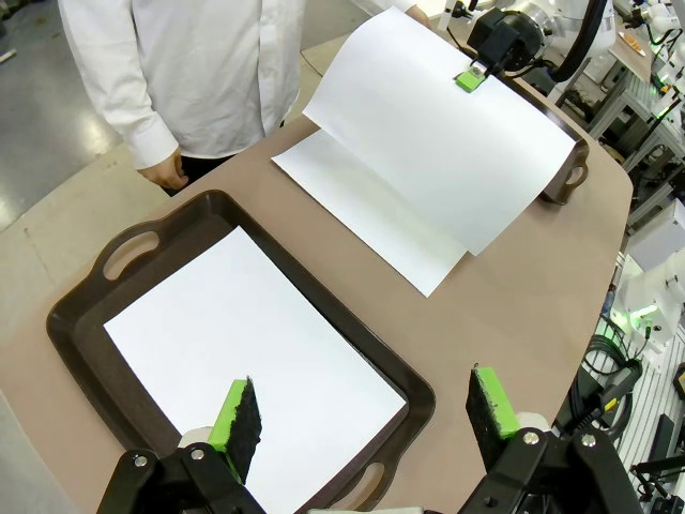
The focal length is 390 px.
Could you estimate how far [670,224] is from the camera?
1.598m

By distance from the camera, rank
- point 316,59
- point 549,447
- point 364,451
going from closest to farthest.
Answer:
point 549,447 → point 364,451 → point 316,59

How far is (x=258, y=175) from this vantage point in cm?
53.3

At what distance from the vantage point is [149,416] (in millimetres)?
358

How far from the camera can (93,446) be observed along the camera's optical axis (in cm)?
33.0

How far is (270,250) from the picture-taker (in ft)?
1.527

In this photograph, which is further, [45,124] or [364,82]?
[45,124]

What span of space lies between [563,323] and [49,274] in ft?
5.267

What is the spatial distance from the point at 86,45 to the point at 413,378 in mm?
602

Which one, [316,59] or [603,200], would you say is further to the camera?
[316,59]

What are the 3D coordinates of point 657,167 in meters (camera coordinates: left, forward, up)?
(-2.148, 1.936, 0.627)

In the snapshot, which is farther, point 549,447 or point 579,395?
point 579,395

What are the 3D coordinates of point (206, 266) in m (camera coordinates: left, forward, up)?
(0.163, 0.451, -0.007)

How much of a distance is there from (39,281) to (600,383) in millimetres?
1791

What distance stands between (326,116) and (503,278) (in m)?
0.345

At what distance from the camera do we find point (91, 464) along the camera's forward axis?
320 millimetres

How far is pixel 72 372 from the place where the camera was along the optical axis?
33.5cm

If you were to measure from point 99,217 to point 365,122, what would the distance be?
1331mm

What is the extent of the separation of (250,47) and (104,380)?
0.518 m

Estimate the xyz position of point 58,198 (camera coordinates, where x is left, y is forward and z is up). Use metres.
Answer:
(1.210, 1.335, 0.264)

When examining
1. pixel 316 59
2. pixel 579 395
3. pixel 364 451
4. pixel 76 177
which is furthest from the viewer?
pixel 316 59

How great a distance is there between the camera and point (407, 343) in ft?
1.531

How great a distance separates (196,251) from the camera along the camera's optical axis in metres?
0.457
